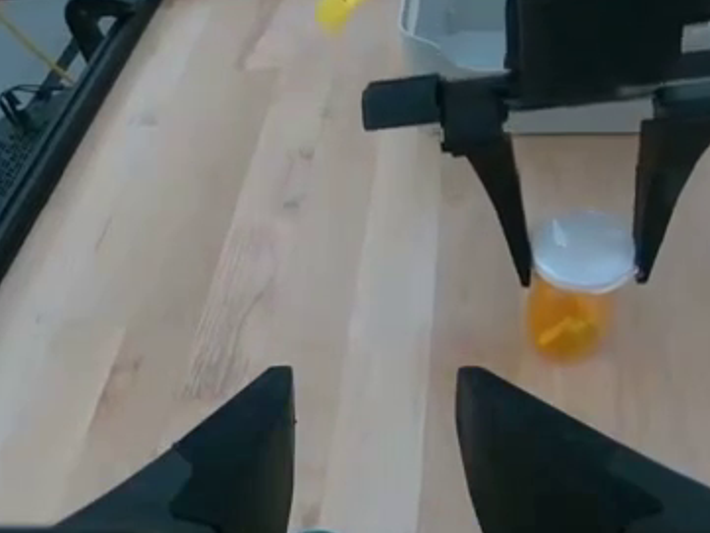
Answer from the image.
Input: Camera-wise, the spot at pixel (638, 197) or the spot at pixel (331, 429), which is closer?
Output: spot at pixel (638, 197)
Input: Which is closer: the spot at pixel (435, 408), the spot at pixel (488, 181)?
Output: spot at pixel (488, 181)
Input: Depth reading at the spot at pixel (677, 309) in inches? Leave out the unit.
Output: 13.6
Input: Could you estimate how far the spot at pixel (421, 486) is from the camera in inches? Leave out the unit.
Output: 12.0
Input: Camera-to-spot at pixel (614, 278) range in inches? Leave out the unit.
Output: 11.0
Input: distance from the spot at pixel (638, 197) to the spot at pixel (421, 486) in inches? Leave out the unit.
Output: 6.5
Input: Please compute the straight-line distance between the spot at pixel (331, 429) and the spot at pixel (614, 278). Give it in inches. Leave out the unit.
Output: 6.1
